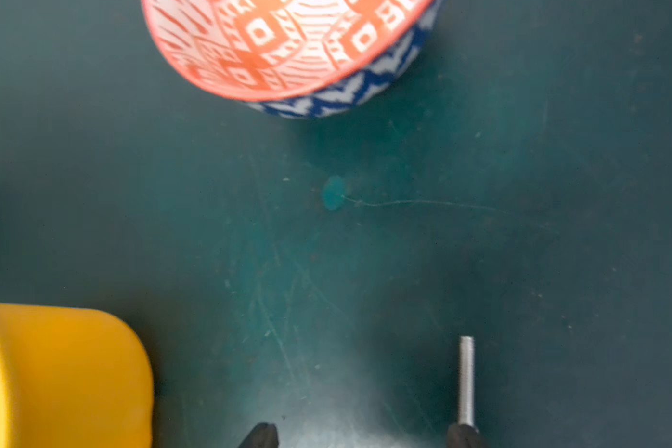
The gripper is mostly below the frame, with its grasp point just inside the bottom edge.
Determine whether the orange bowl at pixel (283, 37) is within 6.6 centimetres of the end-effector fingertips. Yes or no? No
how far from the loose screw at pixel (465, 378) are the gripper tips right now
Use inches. 2.1 inches
